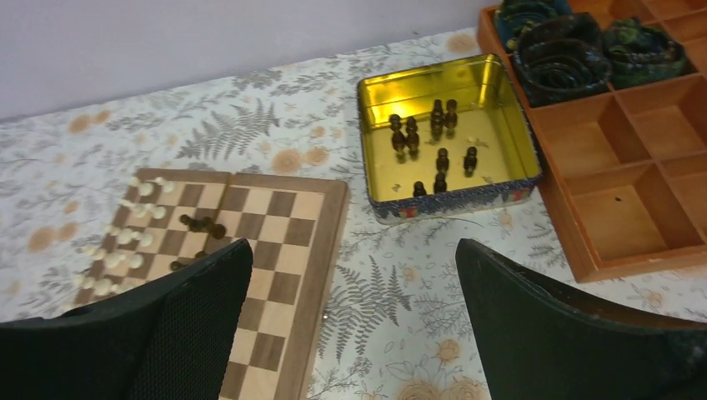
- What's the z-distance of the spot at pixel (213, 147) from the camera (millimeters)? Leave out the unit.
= 503
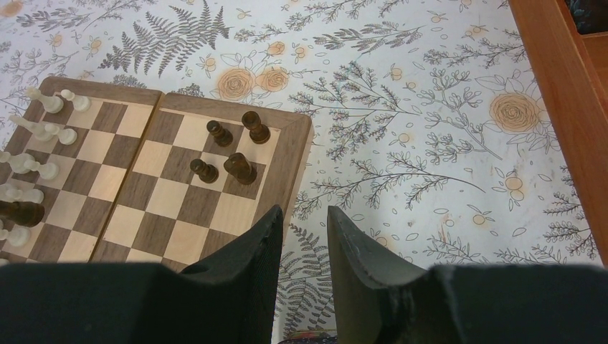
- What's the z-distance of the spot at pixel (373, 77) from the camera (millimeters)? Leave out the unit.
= 298
